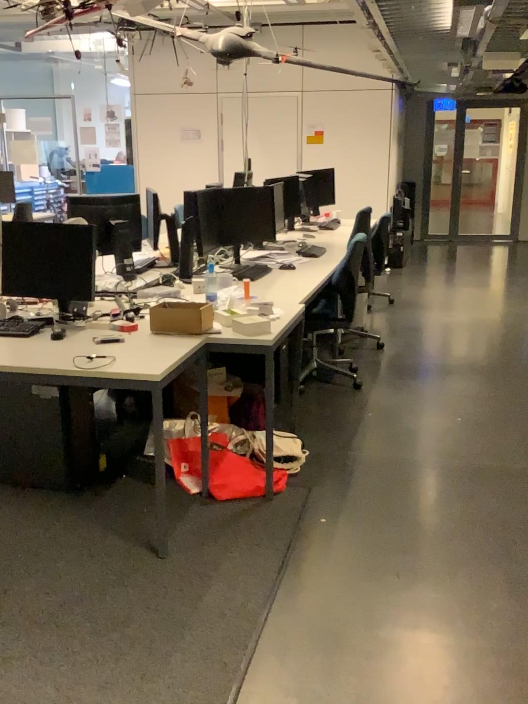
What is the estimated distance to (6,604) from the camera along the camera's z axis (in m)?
2.75

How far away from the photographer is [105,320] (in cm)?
369

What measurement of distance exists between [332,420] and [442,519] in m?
1.33

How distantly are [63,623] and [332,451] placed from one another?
186cm

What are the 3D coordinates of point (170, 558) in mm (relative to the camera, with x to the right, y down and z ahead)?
(-352, 781, 3070)

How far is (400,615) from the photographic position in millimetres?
2673

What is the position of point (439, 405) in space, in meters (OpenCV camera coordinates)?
(1.04, 0.32, 4.86)

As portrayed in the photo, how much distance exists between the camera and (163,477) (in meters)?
3.81

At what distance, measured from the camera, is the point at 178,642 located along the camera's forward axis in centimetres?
254

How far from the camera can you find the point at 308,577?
2929mm

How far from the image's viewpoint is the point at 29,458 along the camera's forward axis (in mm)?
3672

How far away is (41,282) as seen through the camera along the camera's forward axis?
12.4ft

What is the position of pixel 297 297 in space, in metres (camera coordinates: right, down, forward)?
(0.18, -0.29, 4.34)

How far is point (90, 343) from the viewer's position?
3283 millimetres
